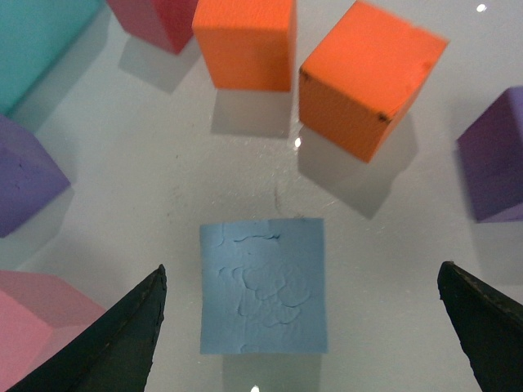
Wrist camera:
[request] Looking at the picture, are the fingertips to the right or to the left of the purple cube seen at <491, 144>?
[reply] left
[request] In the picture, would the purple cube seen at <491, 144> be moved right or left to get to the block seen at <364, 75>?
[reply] left
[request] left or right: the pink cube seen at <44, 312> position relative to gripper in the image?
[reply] left
